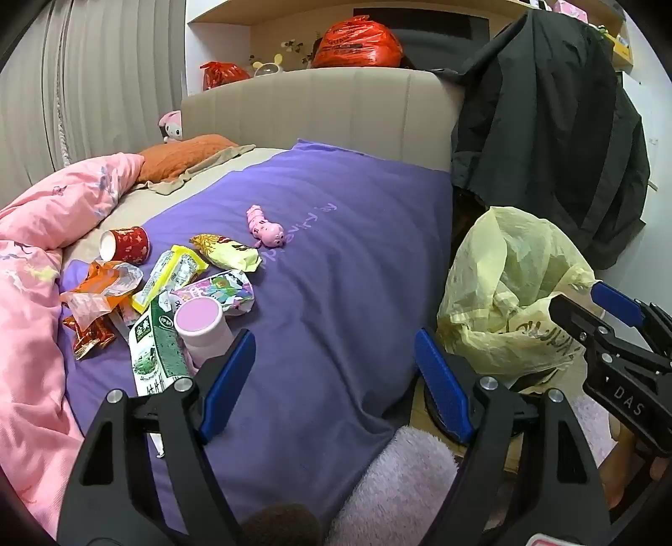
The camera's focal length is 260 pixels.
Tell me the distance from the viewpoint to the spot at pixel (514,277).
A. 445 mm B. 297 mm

B

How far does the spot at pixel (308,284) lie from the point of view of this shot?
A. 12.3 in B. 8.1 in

A

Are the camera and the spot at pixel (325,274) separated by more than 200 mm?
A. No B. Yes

B

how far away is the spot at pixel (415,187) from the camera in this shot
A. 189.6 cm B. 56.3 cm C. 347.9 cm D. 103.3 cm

B

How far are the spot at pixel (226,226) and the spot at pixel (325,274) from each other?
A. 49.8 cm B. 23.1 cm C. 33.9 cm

B

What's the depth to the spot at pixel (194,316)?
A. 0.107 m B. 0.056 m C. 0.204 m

C

